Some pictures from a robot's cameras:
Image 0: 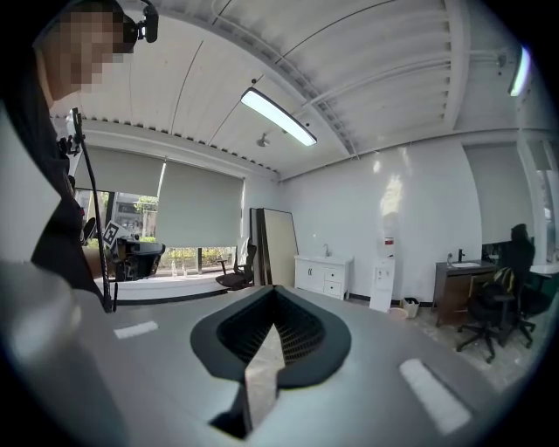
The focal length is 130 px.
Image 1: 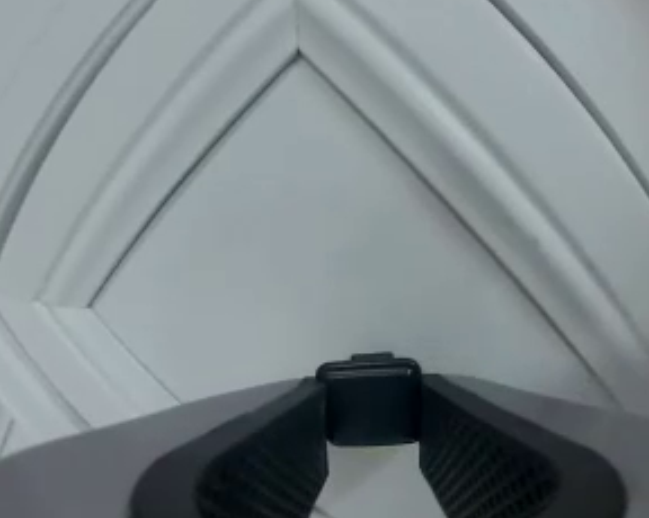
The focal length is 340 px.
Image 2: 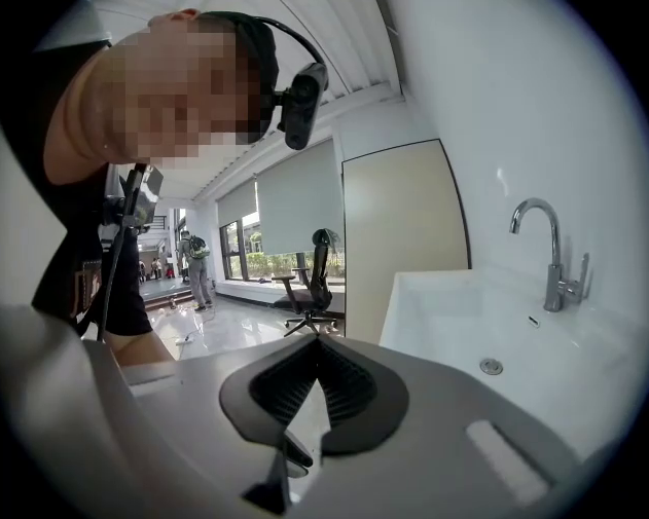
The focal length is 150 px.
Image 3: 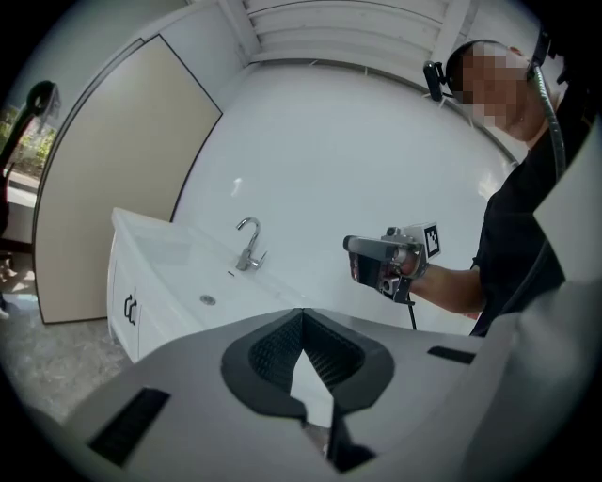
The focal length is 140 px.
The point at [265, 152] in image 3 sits 0.79 m from the camera.
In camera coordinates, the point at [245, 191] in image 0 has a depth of 2.91 m.
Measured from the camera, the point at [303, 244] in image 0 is 3.02 m away.
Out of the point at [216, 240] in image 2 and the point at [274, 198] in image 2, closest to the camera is the point at [274, 198] in image 2.
